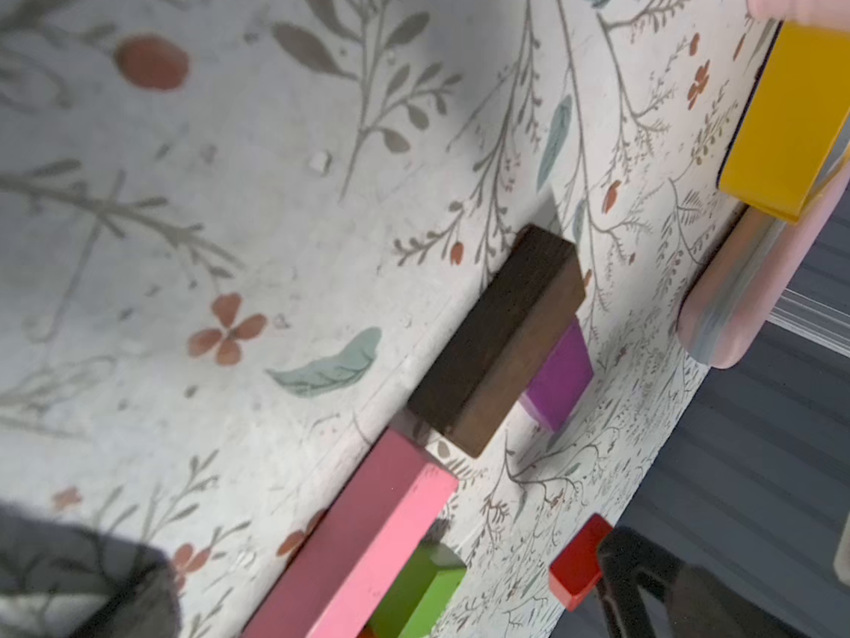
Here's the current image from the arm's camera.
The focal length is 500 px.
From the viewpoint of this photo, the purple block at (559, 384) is 180 mm away.
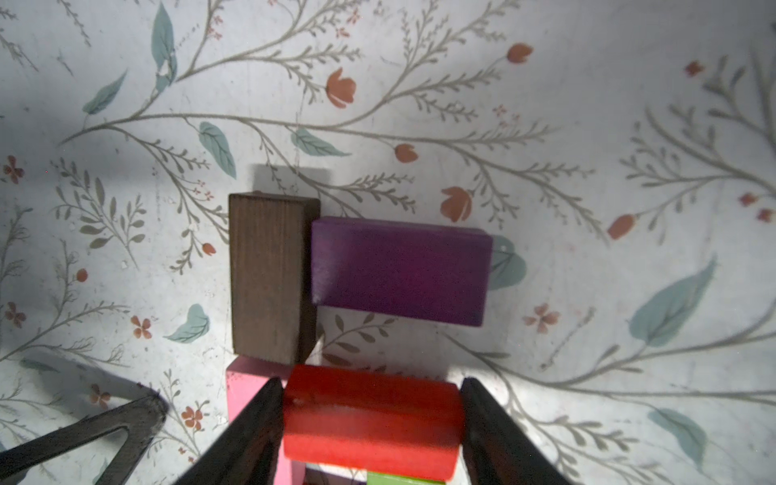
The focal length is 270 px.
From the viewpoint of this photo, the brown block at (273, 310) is 101 mm away.
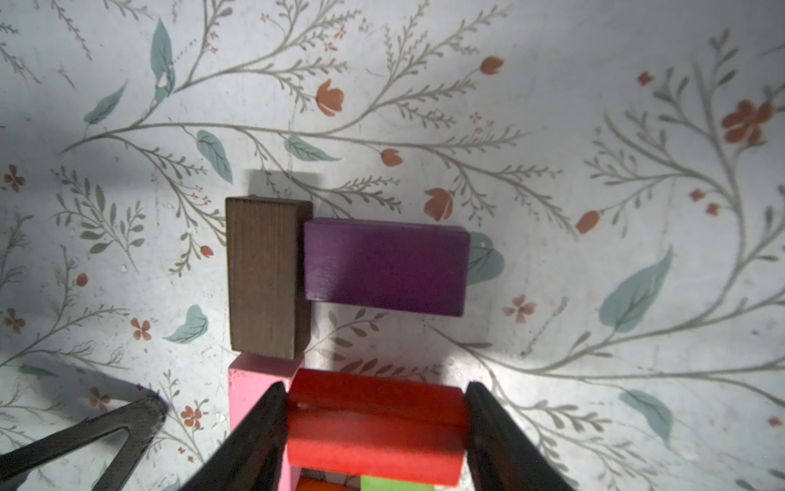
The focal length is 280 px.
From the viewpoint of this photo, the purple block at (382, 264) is 98 mm away.
